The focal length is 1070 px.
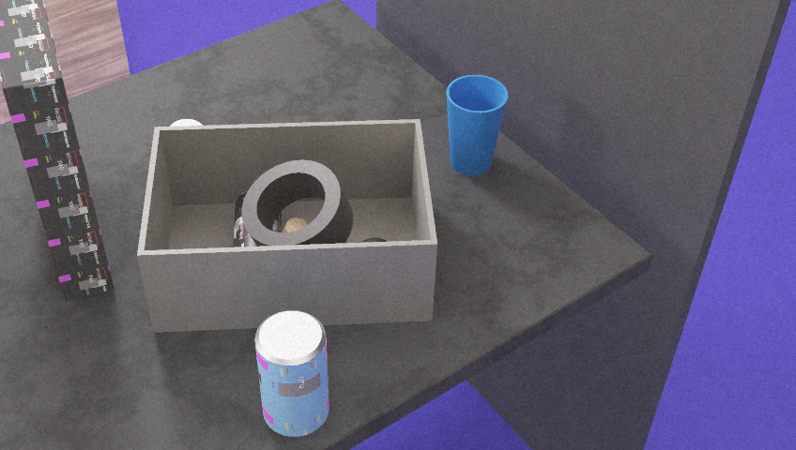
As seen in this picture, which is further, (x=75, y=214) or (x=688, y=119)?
(x=688, y=119)

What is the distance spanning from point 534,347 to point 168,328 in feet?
2.462

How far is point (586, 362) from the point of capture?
5.297ft

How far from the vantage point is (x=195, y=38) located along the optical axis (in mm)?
2735

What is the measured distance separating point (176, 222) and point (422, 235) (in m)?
0.302

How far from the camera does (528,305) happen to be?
118.5cm

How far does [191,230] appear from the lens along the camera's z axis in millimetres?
1252

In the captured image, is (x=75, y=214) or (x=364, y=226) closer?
(x=75, y=214)

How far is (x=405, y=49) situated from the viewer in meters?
1.673

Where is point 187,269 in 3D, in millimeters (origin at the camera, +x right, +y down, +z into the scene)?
(-213, 45, 1080)

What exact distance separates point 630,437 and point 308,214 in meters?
0.649

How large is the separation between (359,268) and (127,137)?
1.450ft

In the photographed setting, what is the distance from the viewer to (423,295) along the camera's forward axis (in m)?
1.136

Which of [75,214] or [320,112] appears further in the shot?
[320,112]

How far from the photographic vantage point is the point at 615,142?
1345 millimetres

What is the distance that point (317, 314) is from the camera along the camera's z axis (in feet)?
3.755

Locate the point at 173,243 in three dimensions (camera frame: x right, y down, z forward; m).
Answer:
(-0.260, 0.021, 1.236)

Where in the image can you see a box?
[51, 147]
